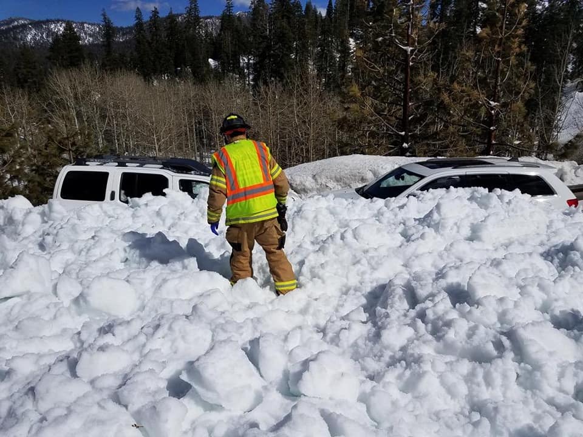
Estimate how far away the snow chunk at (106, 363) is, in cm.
255.3
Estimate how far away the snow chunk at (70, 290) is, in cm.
349.4
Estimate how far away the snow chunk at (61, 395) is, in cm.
227.5
